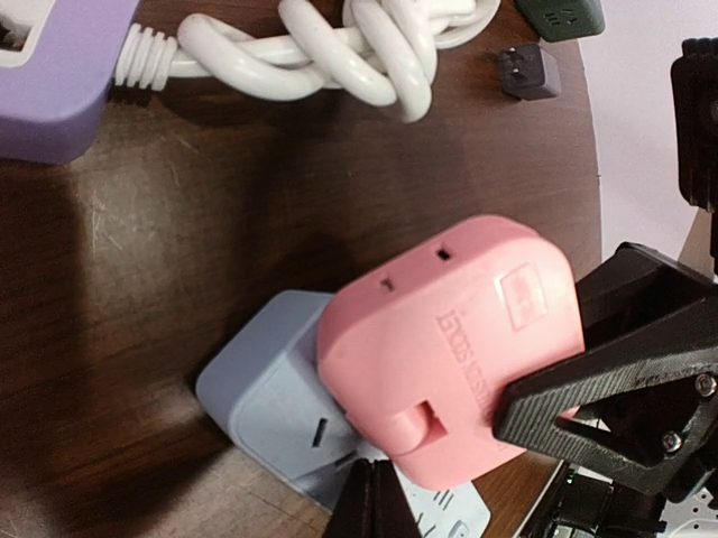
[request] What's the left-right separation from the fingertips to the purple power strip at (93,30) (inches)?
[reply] Left 1.8 in
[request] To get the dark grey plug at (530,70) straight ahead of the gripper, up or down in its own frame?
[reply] Up
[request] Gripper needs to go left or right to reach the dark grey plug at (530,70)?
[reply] Right
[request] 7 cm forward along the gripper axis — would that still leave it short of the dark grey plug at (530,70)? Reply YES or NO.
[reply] YES
